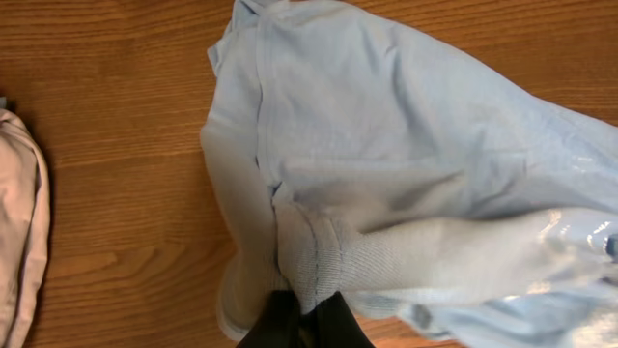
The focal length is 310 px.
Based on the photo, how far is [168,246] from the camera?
30.6 cm

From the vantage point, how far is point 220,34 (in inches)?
12.63

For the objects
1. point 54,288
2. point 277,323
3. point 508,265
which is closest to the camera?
point 277,323

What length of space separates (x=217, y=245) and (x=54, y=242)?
0.501ft

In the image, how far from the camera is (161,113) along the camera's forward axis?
311 millimetres

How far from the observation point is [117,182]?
0.304 m

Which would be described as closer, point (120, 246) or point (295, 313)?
point (295, 313)

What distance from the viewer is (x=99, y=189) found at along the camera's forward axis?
0.302 metres

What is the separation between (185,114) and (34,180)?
0.472 ft

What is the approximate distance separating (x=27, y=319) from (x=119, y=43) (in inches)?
10.50

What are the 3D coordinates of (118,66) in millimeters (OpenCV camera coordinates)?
(-191, -108, 309)

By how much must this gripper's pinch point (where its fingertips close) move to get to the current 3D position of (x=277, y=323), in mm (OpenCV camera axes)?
(-6, -4, -32)

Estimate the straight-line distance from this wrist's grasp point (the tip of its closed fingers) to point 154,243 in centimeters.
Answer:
26.1

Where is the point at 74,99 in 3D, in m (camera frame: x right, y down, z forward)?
(-0.230, -0.074, 0.304)

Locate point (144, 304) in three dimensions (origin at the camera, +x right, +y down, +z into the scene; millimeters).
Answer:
(-161, 126, 302)

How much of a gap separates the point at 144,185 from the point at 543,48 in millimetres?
460

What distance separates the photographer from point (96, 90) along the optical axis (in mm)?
306

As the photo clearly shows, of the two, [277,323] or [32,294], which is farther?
[32,294]

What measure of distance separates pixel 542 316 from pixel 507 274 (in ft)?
0.229

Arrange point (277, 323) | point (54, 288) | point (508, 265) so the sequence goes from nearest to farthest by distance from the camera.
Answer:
1. point (277, 323)
2. point (508, 265)
3. point (54, 288)

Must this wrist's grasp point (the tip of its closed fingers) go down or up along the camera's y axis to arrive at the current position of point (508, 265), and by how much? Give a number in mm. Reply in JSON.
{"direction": "down", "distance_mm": 45}

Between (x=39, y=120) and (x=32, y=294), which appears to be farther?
(x=39, y=120)

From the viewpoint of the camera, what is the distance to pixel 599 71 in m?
0.362

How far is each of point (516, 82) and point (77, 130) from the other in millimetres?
466

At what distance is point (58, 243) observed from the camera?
0.971ft

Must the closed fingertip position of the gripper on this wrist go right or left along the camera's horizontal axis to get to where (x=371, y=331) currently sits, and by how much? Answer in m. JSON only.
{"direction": "right", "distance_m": 0.064}

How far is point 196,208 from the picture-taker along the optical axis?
311 millimetres
